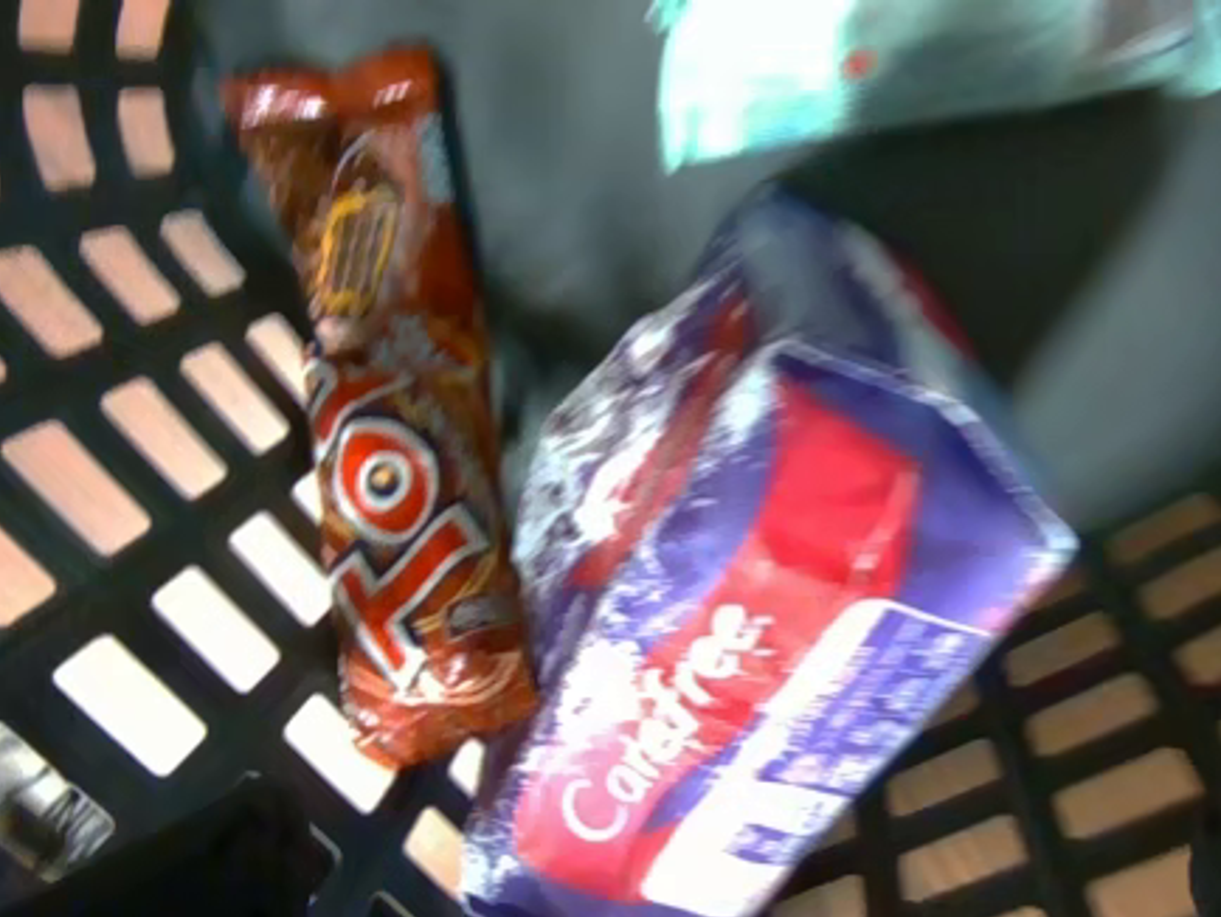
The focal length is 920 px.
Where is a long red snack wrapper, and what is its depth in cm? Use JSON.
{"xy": [339, 130], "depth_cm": 21.5}
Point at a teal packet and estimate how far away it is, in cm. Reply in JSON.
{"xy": [789, 71], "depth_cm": 18.7}
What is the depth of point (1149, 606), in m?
0.21
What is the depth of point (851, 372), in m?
0.13
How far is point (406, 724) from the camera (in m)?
0.19
